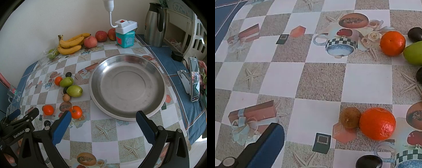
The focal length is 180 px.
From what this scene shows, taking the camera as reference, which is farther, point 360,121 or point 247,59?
point 247,59

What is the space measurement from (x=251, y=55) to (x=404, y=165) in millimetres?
311

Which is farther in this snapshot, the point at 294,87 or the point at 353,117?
the point at 294,87

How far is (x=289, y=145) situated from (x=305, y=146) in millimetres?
22

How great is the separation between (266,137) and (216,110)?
24.9cm

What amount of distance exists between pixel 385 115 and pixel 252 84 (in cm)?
21.8

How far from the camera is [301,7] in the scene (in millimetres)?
351

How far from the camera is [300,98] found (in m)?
0.249

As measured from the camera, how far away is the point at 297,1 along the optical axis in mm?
365

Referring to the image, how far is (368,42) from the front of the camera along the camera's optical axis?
0.264 meters

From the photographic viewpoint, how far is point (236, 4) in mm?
471

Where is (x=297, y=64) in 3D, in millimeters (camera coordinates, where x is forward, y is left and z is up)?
(281, 33, 31)

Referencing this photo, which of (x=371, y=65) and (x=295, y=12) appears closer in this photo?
(x=371, y=65)

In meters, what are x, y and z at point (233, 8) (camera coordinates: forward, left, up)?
(0.461, 0.271, 0.220)

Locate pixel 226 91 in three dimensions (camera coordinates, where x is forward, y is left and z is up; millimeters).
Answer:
(299, 175, -15)

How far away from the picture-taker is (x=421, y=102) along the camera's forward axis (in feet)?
0.643

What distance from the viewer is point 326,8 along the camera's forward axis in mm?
330

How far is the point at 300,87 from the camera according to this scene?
0.257 m

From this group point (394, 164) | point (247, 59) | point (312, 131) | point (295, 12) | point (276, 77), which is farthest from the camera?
point (295, 12)

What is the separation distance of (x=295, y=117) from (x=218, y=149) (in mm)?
152

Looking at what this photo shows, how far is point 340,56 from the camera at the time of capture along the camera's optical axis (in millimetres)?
265

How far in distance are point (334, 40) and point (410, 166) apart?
219 mm

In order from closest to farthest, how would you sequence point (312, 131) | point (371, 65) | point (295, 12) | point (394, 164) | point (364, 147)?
point (394, 164)
point (364, 147)
point (312, 131)
point (371, 65)
point (295, 12)
